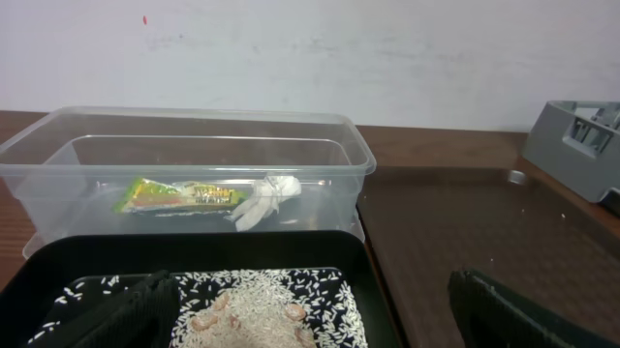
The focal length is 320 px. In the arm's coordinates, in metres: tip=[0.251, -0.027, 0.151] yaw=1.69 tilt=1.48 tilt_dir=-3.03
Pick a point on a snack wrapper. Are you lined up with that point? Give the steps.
Snack wrapper: at (174, 194)
Spot straight below the gripper: below the image
Error right in the image ≈ -0.109 m
Error up in the image ≈ 0.156 m
Image right, in the arm's axes = (cos(yaw), sin(yaw)) = (cos(1.69), sin(1.69)) = (-0.119, 0.993)
Image up, in the arm's axes = (-sin(yaw), cos(yaw)) = (-0.993, -0.119)
Move = error right * image right + error up * image up = -0.109 * (-0.119, 0.993) + 0.156 * (-0.993, -0.119) = (-0.142, -0.127) m
Target = tip + move = (0.251, -0.027) + (-0.142, -0.127) = (0.109, -0.154) m
Length of the move = sqrt((-0.142)^2 + (-0.127)^2) = 0.191 m
Lined up (within 0.02 m)? 0.191 >= 0.02, so no
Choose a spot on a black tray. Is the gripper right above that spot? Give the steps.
Black tray: at (194, 253)
Spot straight below the gripper: below the image
Error right in the image ≈ -0.090 m
Error up in the image ≈ 0.137 m
Image right, in the arm's axes = (cos(yaw), sin(yaw)) = (cos(1.69), sin(1.69)) = (-0.119, 0.993)
Image up, in the arm's axes = (-sin(yaw), cos(yaw)) = (-0.993, -0.119)
Move = error right * image right + error up * image up = -0.090 * (-0.119, 0.993) + 0.137 * (-0.993, -0.119) = (-0.125, -0.106) m
Target = tip + move = (0.251, -0.027) + (-0.125, -0.106) = (0.126, -0.133) m
Length of the move = sqrt((-0.125)^2 + (-0.106)^2) = 0.164 m
Lined up (within 0.02 m)? 0.164 >= 0.02, so no
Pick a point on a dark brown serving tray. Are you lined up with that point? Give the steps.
Dark brown serving tray: at (465, 222)
Spot straight below the gripper: below the image
Error right in the image ≈ 0.202 m
Error up in the image ≈ 0.233 m
Image right, in the arm's axes = (cos(yaw), sin(yaw)) = (cos(1.69), sin(1.69)) = (-0.119, 0.993)
Image up, in the arm's axes = (-sin(yaw), cos(yaw)) = (-0.993, -0.119)
Move = error right * image right + error up * image up = 0.202 * (-0.119, 0.993) + 0.233 * (-0.993, -0.119) = (-0.255, 0.173) m
Target = tip + move = (0.251, -0.027) + (-0.255, 0.173) = (-0.004, 0.146) m
Length of the move = sqrt((-0.255)^2 + 0.173^2) = 0.308 m
Lined up (within 0.02 m)? 0.308 >= 0.02, so no
